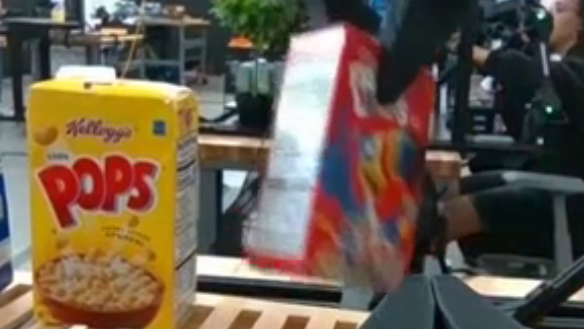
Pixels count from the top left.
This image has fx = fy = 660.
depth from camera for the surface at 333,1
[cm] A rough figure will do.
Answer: 38 centimetres.
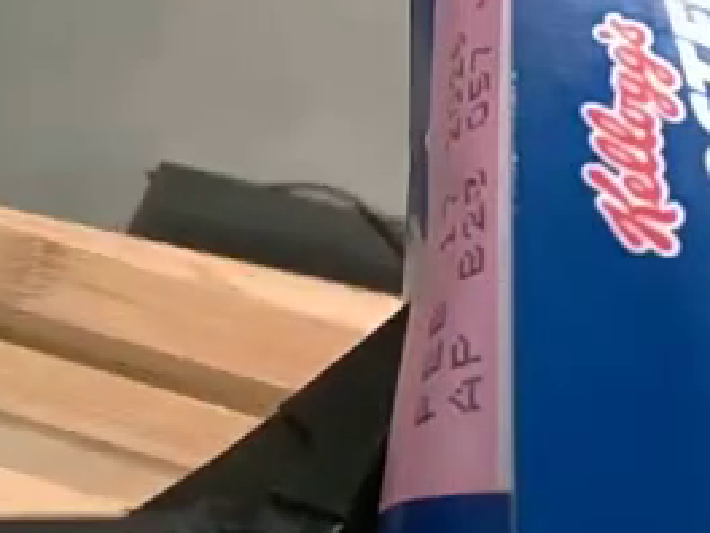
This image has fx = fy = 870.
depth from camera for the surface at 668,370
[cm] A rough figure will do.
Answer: 6 centimetres.
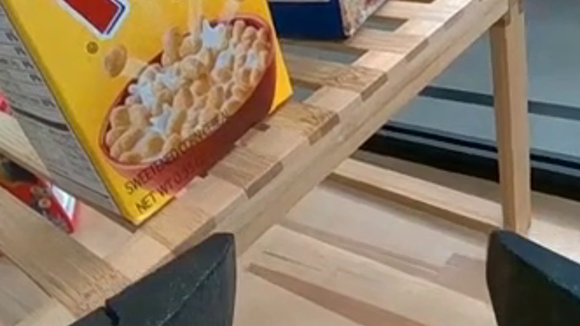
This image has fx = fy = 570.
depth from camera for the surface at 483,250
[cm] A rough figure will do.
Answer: 34 centimetres.
